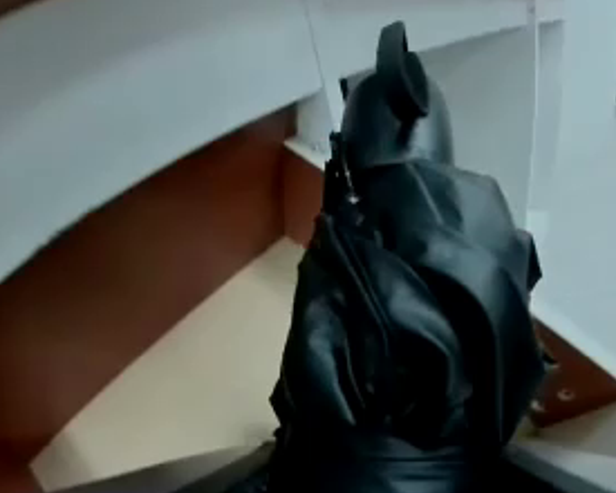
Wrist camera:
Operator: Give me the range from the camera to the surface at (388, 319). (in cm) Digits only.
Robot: 8.0
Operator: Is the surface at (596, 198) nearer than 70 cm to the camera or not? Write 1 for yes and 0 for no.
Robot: 0
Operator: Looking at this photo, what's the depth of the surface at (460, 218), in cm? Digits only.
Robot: 8.4
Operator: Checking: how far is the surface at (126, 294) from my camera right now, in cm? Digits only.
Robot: 21.2
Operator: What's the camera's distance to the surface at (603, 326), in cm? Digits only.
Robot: 63.0
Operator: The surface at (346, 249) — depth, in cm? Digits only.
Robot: 9.2
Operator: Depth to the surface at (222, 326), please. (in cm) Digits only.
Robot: 25.8
